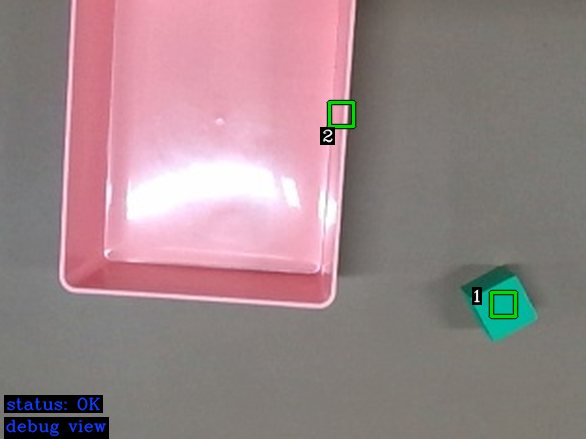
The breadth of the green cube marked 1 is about 0.05 metres.
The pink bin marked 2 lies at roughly 0.66 metres from the camera.
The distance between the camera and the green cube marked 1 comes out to 0.68 metres.
